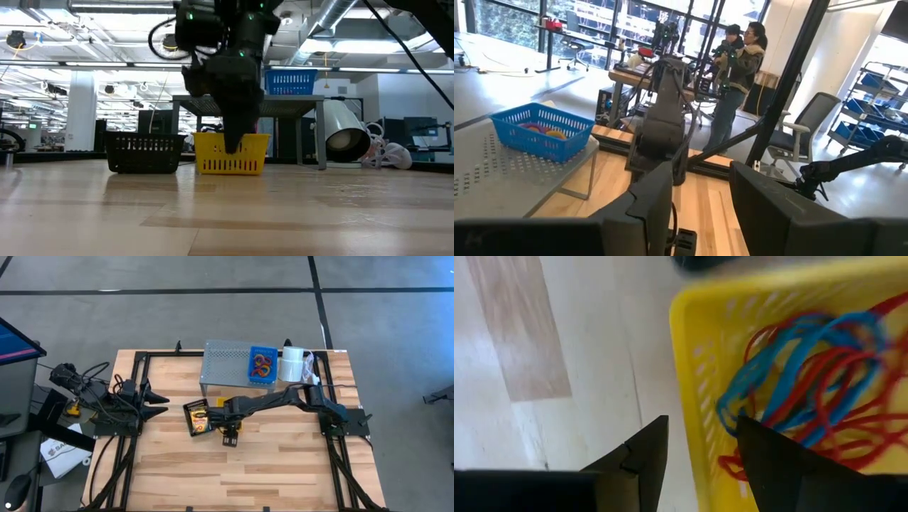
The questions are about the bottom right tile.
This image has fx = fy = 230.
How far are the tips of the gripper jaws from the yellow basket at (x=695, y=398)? 3.3 centimeters.
